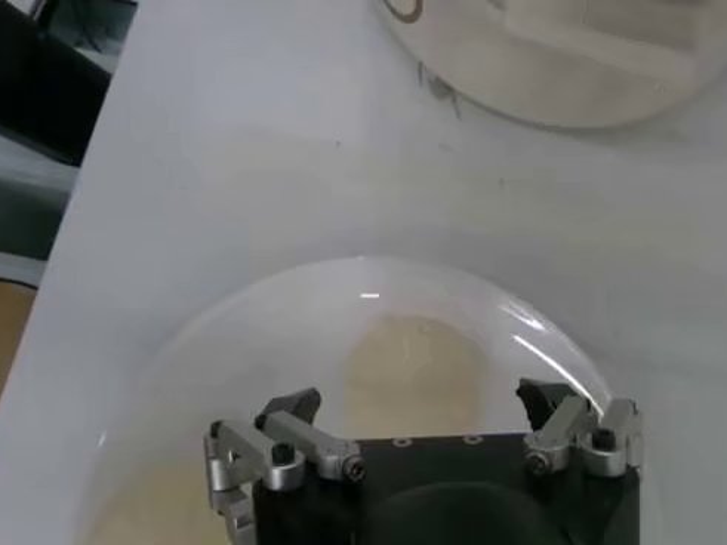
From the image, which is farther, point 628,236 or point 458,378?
point 628,236

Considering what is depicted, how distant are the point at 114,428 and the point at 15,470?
0.064m

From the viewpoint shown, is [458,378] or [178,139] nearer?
[458,378]

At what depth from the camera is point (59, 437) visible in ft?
0.939

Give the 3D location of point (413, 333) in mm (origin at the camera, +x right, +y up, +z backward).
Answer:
(31, -37, -293)

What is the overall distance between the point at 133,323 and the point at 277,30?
0.217 metres

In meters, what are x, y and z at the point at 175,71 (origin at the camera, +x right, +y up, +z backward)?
(-0.124, 0.133, -0.333)

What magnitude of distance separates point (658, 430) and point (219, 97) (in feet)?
1.175

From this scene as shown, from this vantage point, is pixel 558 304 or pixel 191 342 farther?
pixel 558 304

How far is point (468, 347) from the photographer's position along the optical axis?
292 mm

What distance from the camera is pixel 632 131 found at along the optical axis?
1.106 ft

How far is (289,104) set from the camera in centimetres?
33.3

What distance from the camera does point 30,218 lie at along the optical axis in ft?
2.674

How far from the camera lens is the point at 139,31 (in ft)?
1.107

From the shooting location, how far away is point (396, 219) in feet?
1.048

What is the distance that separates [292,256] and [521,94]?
7.11 inches

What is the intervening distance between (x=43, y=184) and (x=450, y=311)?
2.612 ft

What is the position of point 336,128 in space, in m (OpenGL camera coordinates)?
(-0.017, 0.097, -0.331)

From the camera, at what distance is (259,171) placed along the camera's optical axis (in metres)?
0.323

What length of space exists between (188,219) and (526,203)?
220 mm

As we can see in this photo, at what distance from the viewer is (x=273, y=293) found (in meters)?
0.285
